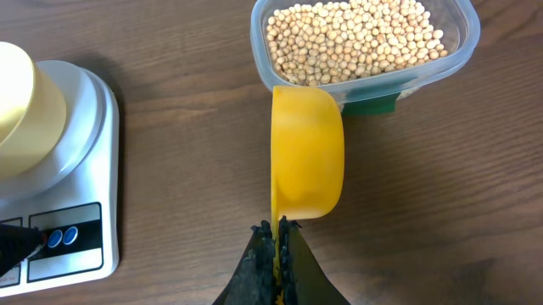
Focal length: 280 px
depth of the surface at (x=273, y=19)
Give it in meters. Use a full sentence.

The camera is separated from the surface at (x=273, y=19) by 0.233 m.

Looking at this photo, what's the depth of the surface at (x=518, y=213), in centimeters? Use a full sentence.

The depth of the surface at (x=518, y=213) is 21.2 cm.

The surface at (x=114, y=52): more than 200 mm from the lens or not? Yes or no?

Yes.

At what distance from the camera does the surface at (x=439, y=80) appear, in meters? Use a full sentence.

The surface at (x=439, y=80) is at a depth of 0.259 m.

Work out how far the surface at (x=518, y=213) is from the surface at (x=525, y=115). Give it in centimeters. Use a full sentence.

The distance of the surface at (x=518, y=213) from the surface at (x=525, y=115) is about 8.8 cm.

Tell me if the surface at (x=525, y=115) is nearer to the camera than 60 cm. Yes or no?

Yes.

